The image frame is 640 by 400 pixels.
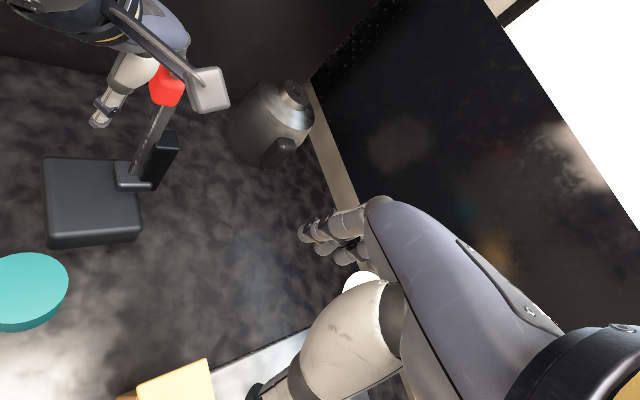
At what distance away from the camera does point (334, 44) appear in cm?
89.6

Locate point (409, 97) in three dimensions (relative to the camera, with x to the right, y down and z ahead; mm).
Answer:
(279, -320, 954)

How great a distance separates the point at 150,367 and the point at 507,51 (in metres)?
1.045

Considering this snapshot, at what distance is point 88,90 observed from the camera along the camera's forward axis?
70.0 cm

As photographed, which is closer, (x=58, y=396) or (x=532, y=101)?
(x=58, y=396)

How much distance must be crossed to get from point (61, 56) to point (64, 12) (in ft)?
2.216

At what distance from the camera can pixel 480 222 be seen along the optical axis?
821 millimetres

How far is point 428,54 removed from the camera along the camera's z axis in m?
0.906

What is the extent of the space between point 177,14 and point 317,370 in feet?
2.580

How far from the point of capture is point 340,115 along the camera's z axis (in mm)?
1158

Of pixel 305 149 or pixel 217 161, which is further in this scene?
pixel 305 149

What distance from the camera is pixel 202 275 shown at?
679mm

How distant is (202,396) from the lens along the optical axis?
446mm

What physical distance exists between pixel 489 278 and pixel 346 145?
1079mm

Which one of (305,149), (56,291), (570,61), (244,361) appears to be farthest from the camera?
(305,149)

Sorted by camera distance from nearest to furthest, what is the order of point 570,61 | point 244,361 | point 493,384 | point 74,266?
point 493,384, point 74,266, point 244,361, point 570,61

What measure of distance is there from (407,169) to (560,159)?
384 mm

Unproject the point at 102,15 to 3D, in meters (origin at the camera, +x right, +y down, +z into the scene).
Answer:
(-0.138, -0.117, 0.193)

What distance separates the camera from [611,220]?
64.0 cm

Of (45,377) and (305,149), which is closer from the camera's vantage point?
(45,377)

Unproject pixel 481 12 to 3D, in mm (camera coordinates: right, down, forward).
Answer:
(423, -491, 800)

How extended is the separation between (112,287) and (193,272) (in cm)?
14.9

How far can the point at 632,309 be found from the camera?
622mm
